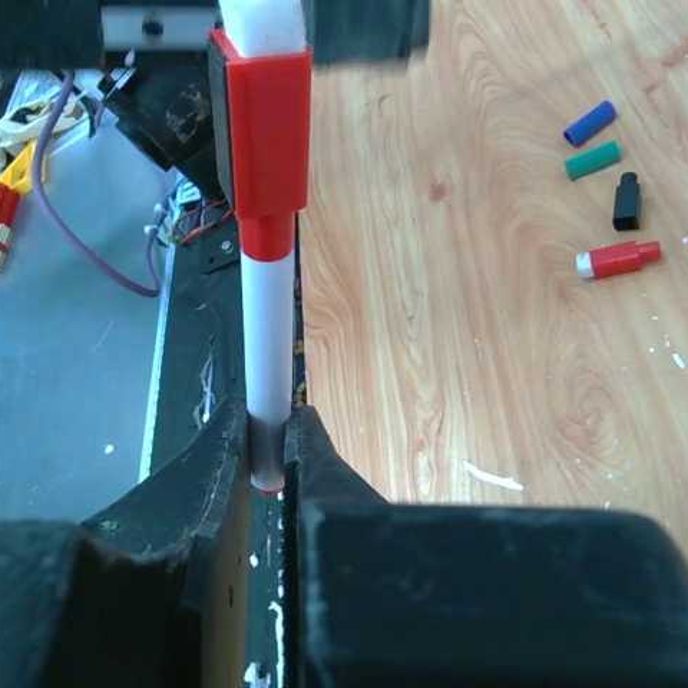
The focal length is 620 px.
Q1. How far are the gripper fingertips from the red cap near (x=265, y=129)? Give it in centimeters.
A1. 8.2 centimeters

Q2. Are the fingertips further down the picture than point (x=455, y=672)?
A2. no

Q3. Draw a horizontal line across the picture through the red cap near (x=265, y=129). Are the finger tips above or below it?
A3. below

